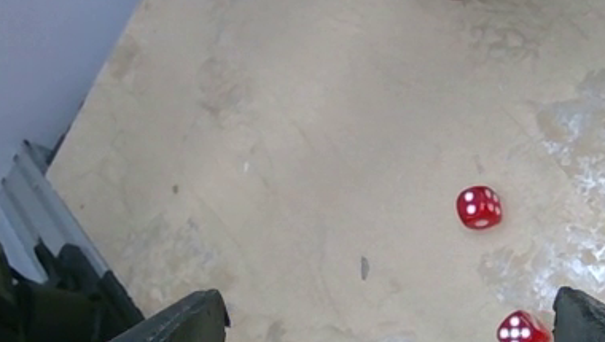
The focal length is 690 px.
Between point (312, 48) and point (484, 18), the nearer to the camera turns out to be point (484, 18).
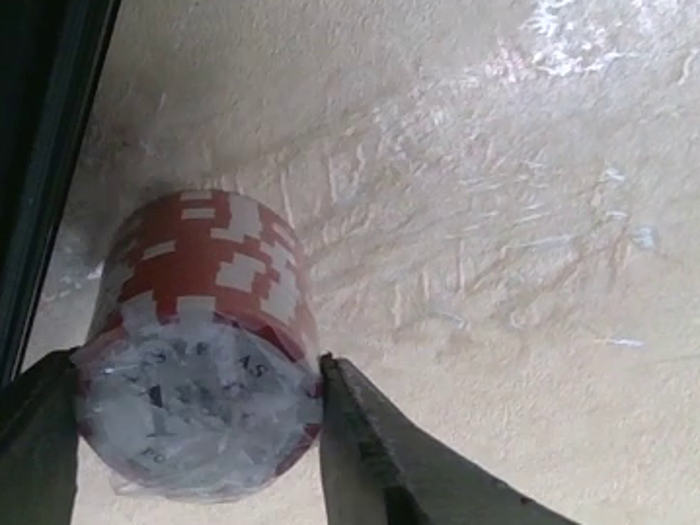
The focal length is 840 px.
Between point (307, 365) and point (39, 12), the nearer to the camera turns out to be point (39, 12).
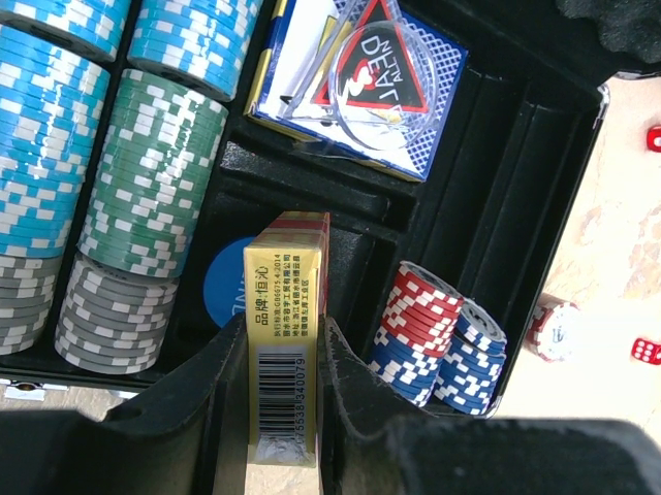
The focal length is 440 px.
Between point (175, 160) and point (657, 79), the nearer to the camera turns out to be point (175, 160).
